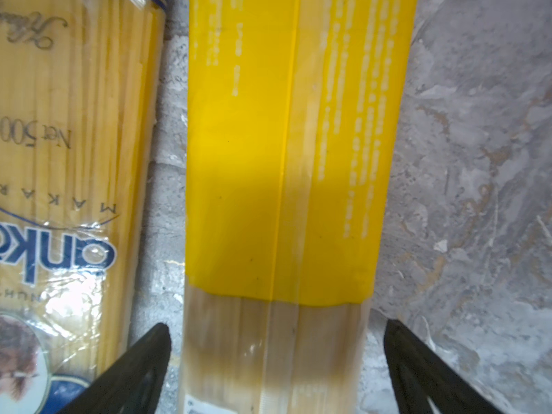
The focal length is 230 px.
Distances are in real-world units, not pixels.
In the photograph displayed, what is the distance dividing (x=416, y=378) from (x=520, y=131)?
0.340ft

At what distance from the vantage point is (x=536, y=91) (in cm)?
9.7

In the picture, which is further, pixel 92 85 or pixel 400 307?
pixel 400 307

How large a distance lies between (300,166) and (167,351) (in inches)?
3.34

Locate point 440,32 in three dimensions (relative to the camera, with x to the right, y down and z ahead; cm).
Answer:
(6.9, -6.8, 9.6)

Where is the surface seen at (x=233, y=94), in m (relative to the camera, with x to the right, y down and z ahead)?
(-0.014, -0.034, 0.073)

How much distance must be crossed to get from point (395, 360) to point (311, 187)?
73 mm

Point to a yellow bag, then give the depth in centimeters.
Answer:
(282, 161), 7.3 centimeters

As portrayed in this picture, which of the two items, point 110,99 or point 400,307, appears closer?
point 110,99

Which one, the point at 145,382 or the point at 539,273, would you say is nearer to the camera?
the point at 145,382

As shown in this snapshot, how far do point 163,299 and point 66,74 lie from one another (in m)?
0.102

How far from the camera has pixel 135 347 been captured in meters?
0.078

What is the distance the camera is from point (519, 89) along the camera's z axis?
0.318 feet

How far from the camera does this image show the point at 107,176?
96 mm

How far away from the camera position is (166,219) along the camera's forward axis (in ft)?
0.379

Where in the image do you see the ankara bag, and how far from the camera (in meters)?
(49,143), 0.091 meters

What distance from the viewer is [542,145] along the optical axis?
0.099 metres

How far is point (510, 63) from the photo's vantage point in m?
0.096

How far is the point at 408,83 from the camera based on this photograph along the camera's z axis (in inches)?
3.92
